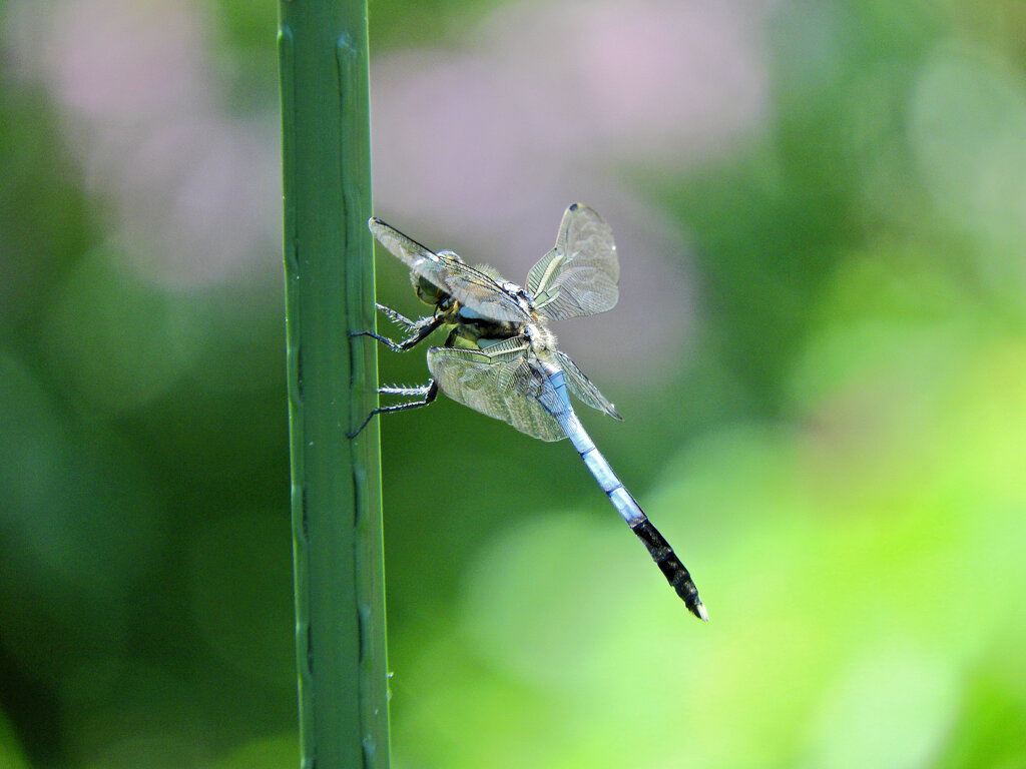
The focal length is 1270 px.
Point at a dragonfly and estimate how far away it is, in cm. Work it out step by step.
Location: (522, 350)
Opposite edges: (378, 218), (707, 618)
Span in pixels = √((707 − 378)² + (618 − 218)²) = 518 px
Real span ≈ 6.2 cm
Distance = focal length × real span / span in pixels = 1270 × 6.2 / 518 = 15.2 cm
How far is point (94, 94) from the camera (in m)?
0.207
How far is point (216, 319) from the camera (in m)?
0.210
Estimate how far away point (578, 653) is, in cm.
19.0
